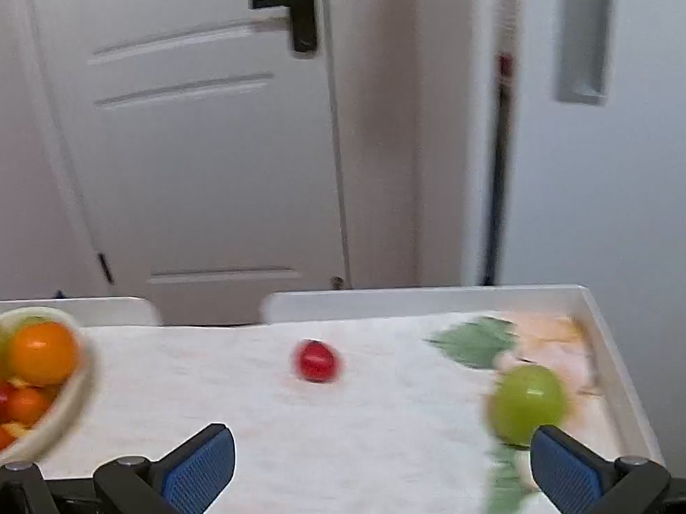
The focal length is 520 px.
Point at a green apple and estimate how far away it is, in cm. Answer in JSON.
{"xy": [528, 400], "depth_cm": 31.3}
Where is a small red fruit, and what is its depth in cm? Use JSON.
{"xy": [316, 362], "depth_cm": 38.1}
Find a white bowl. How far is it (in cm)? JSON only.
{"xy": [51, 425], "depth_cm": 32.1}
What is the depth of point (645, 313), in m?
0.528
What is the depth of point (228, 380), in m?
0.393
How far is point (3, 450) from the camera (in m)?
0.299
